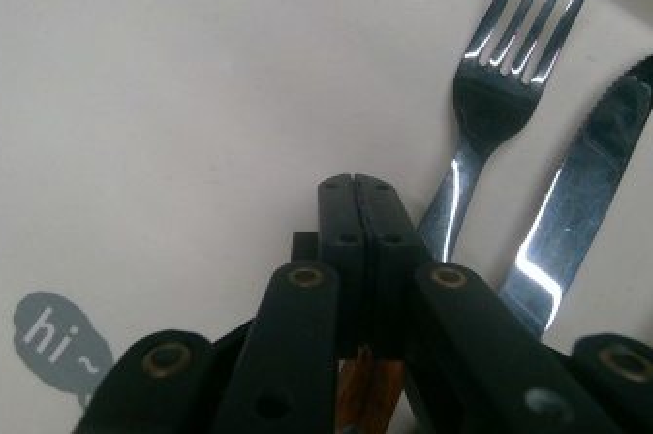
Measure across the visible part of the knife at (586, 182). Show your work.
Real size ≈ 1.5 cm
Edges: (558, 169), (613, 196)
Size in pixels = √((613 − 558)² + (196 − 169)²) = 61 px
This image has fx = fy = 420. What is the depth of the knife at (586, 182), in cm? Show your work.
Depth = focal length × real size ÷ size in pixels = 420 × 1.5 ÷ 61 = 10.3 cm
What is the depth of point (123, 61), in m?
0.12
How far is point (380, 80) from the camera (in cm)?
11.9
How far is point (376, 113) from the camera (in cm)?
11.7
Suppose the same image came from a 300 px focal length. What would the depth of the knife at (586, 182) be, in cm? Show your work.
Depth = focal length × real size ÷ size in pixels = 300 × 1.5 ÷ 61 = 7.4 cm
